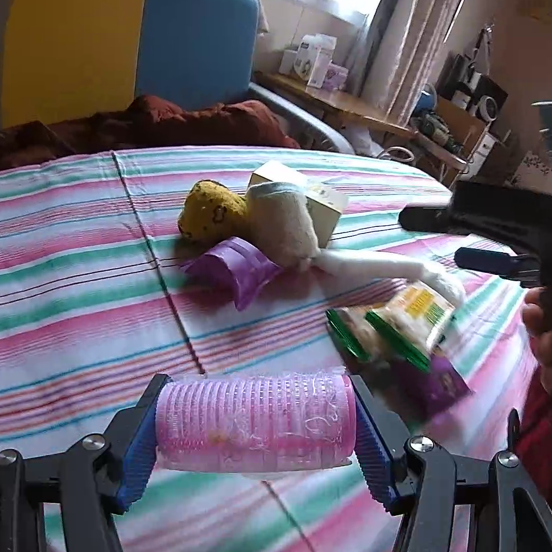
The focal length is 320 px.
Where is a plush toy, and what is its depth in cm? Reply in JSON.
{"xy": [213, 214], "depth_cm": 24.7}
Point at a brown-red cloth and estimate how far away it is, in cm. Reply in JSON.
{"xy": [153, 121], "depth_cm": 55.2}
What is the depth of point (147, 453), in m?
0.080
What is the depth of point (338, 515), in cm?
14.4
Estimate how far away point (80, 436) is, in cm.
14.0
